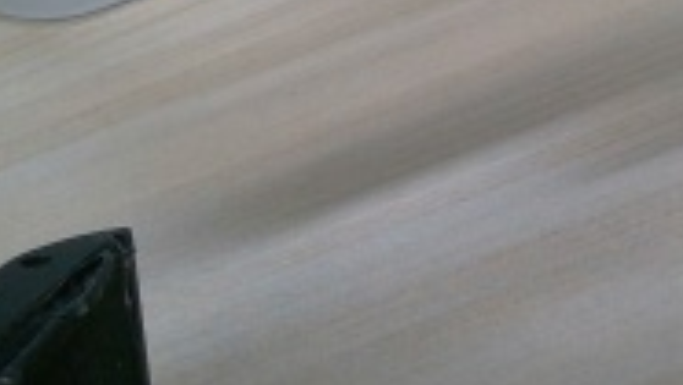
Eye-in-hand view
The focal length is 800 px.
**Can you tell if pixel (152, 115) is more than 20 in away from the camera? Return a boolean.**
false

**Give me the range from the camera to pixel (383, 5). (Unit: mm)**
160 mm or so.

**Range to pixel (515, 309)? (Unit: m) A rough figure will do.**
Pixel (515, 309) sits about 0.13 m away.

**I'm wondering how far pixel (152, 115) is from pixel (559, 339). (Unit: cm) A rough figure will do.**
Approximately 9 cm.

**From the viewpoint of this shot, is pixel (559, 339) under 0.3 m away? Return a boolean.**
true

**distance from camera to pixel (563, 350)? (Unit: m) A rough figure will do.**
Looks like 0.13 m.

